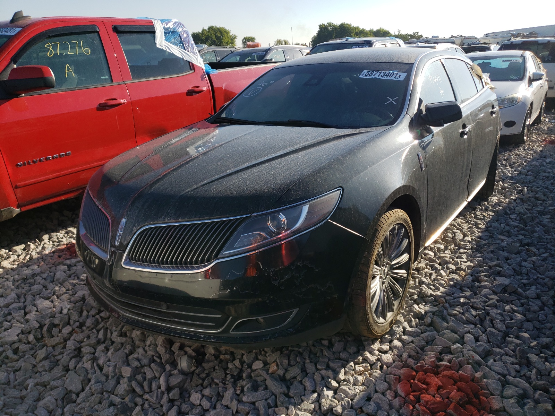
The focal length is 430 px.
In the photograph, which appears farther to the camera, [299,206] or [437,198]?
[437,198]

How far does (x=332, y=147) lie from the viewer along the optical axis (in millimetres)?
2510

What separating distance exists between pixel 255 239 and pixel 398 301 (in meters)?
1.28

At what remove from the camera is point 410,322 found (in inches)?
112

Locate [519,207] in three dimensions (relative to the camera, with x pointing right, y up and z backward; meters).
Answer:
(2.67, 0.01, -4.80)

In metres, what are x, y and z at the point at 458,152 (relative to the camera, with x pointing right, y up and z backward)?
(1.42, 0.43, -3.41)

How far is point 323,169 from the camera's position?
224 cm

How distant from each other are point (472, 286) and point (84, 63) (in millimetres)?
3932

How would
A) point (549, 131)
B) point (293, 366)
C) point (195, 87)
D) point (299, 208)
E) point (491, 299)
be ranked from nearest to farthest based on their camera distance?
point (299, 208) < point (293, 366) < point (491, 299) < point (195, 87) < point (549, 131)

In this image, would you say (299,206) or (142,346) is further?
(142,346)

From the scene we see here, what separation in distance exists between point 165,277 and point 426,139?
6.27 feet

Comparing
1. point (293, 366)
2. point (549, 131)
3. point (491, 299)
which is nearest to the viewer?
point (293, 366)

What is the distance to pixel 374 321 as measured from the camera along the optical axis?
2465 millimetres

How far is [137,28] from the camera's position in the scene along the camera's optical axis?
15.3 ft

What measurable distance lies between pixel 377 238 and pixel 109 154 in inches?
116

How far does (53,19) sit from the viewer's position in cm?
396

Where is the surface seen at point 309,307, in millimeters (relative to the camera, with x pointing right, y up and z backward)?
(154, -478, -2086)

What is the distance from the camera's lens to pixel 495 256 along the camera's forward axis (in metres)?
3.69

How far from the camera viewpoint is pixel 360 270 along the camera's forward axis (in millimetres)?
2252

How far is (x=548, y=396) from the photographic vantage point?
2193mm

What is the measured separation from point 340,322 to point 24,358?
1.93 metres

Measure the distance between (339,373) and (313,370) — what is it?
15 centimetres

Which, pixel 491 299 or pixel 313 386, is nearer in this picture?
pixel 313 386
